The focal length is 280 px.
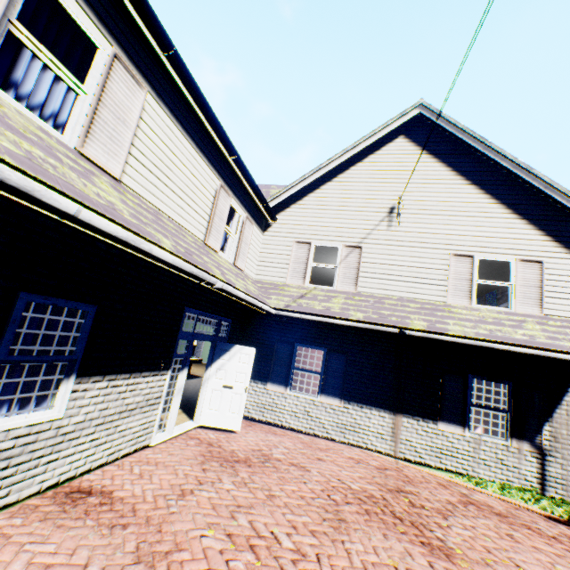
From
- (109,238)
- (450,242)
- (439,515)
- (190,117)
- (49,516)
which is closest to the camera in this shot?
(109,238)

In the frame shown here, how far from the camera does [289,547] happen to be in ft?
12.0

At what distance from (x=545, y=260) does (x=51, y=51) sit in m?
11.7

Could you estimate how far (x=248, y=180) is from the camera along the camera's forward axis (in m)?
8.02

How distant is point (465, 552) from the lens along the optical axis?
409 centimetres

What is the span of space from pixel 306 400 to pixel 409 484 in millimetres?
3394

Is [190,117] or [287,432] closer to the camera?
[190,117]

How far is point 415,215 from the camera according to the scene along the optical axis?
30.7 ft

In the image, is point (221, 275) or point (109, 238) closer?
point (109, 238)

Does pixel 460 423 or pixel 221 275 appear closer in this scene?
pixel 221 275

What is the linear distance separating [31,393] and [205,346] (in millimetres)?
17402

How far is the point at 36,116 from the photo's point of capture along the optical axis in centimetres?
333

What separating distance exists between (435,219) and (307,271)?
4.43 metres

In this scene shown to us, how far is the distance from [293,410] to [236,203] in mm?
6506

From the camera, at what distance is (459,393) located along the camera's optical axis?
7.91 metres

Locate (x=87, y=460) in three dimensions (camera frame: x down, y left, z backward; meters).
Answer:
(2.79, 3.13, -4.52)

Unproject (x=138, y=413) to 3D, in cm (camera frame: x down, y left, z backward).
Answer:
(247, 281, -547)

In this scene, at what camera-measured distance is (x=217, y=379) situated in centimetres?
786

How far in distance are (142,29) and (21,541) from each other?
6821 millimetres

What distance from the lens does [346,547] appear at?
12.5ft

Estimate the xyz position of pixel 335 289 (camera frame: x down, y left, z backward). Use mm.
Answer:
(162, -1659, -9398)

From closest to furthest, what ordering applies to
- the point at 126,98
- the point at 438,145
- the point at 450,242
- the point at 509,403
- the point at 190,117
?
the point at 126,98, the point at 190,117, the point at 509,403, the point at 450,242, the point at 438,145

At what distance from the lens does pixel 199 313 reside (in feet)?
23.5
